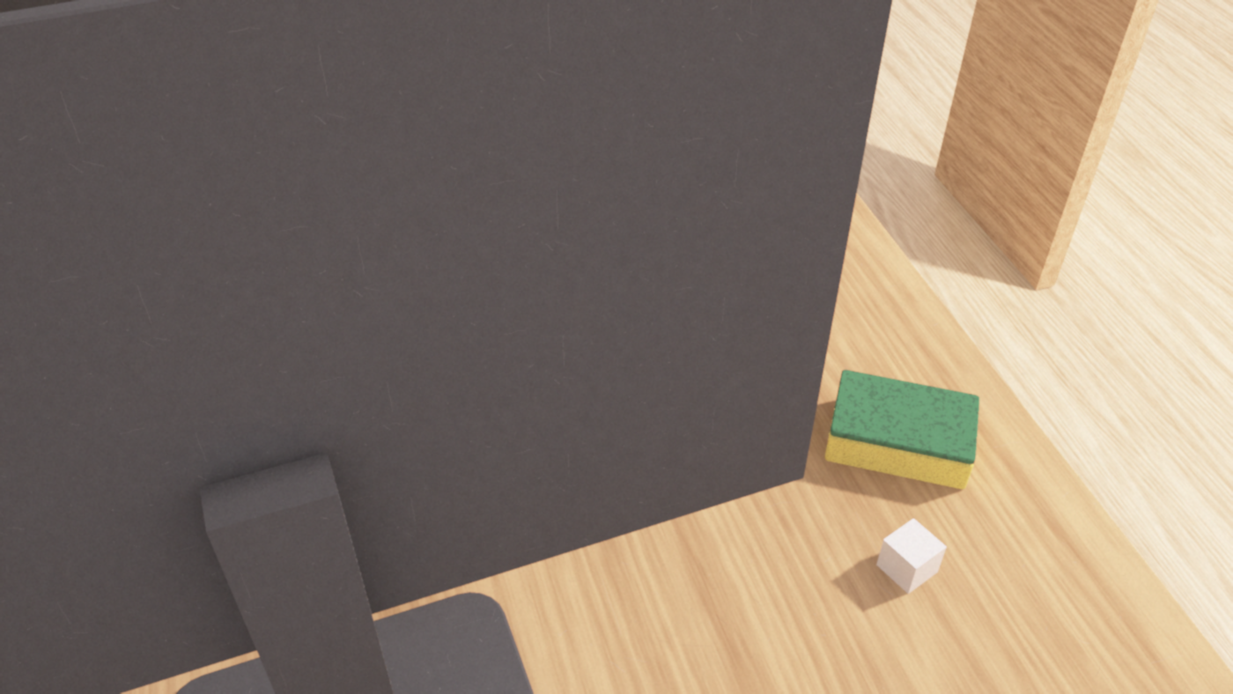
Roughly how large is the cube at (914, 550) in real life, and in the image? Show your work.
Physical size ≈ 4.1 cm
Edge pixels: (890, 577), (930, 534)
Apparent size = √((930 - 890)² + (577 - 534)²) = 59 px
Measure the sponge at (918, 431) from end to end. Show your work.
Physical size ≈ 10.5 cm
Edge pixels: (833, 414), (976, 443)
Apparent size = √((976 - 833)² + (443 - 414)²) = 146 px
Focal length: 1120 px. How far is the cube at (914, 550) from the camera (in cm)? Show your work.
Depth = focal length · physical size / apparent size = 1120 · 4.1 / 59 = 77.8 cm
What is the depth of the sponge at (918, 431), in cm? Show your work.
Depth = focal length · physical size / apparent size = 1120 · 10.5 / 146 = 80.5 cm
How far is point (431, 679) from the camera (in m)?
0.712
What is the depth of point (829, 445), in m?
0.841
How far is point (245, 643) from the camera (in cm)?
56.6
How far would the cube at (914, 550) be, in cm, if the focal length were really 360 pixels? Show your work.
Depth = focal length · physical size / apparent size = 360 · 4.1 / 59 = 25.0 cm
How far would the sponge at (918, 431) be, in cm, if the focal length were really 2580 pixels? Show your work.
Depth = focal length · physical size / apparent size = 2580 · 10.5 / 146 = 185.5 cm
